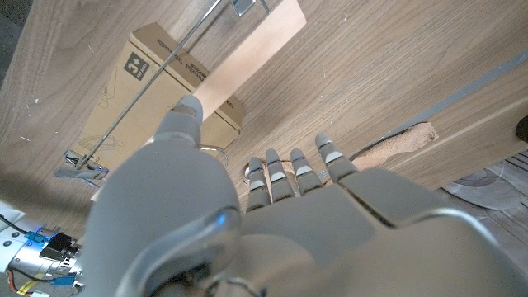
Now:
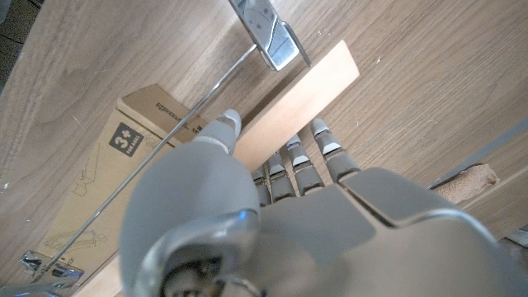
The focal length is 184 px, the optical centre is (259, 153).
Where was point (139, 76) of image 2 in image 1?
[141, 13]
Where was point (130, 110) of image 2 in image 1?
[139, 43]
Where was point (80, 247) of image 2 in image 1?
[104, 149]
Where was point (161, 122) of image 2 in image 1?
[161, 55]
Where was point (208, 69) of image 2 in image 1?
[199, 13]
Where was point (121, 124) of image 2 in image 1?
[133, 53]
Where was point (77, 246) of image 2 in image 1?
[102, 148]
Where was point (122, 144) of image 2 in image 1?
[133, 70]
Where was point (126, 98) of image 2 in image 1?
[135, 32]
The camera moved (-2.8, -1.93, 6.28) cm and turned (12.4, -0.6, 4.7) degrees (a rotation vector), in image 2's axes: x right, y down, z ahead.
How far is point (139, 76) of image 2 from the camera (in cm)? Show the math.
Match in image 1: (141, 13)
Lens distortion: small, but non-square pixels can throw off triangulation
Estimated depth ≈ 18.1 cm
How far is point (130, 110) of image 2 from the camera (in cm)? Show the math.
Match in image 1: (139, 43)
Lens distortion: small, but non-square pixels can throw off triangulation
Estimated depth ≈ 13.1 cm
